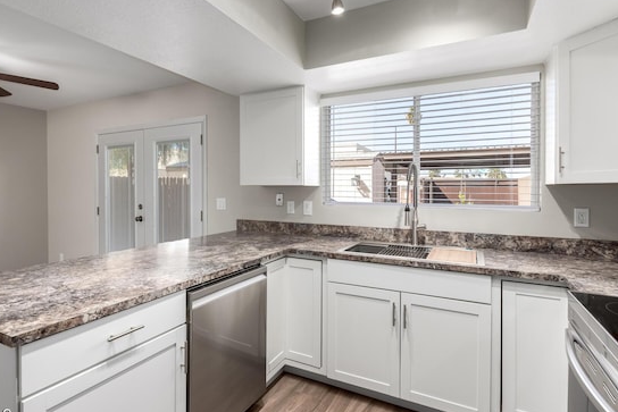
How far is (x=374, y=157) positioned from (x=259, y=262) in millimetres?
1285

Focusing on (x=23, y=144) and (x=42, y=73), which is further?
(x=23, y=144)

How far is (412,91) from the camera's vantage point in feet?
7.86

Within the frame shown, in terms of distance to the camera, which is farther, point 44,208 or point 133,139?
point 44,208

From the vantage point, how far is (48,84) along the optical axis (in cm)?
248

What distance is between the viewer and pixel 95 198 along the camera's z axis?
153 inches

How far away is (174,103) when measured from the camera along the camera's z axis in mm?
3284

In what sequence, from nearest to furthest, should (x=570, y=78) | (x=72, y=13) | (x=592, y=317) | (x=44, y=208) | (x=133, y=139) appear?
(x=592, y=317)
(x=72, y=13)
(x=570, y=78)
(x=133, y=139)
(x=44, y=208)

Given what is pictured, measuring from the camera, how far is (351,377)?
205cm

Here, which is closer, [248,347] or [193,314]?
[193,314]

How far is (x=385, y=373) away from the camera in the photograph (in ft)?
6.41

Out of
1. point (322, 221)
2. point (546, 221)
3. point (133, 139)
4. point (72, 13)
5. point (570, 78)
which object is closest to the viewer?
point (72, 13)

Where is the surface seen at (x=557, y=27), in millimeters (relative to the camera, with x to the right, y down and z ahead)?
(1189, -859, 1608)

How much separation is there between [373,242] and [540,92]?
1.42 m

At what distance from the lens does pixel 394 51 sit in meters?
1.90

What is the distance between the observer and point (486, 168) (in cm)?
228

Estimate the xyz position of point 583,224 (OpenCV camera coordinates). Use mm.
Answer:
(1583, 101, 1989)

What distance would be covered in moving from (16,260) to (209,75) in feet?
12.7

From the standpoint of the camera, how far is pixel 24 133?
4021 mm

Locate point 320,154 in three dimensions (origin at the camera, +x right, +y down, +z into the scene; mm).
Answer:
(95, -426, 2715)

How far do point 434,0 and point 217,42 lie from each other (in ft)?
3.95

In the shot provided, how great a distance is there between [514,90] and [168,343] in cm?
246

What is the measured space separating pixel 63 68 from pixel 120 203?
5.03ft
